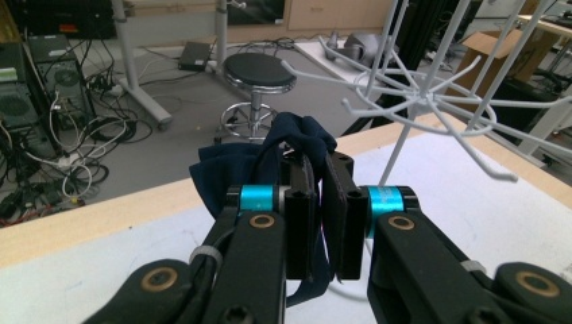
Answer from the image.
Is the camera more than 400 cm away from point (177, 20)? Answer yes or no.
no

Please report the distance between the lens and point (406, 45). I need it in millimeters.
~1382 mm

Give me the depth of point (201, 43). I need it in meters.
~2.349 m

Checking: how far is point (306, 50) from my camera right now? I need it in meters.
~2.680 m

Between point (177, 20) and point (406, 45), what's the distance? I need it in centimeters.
~122.4 cm

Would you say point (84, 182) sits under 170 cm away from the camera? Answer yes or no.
yes

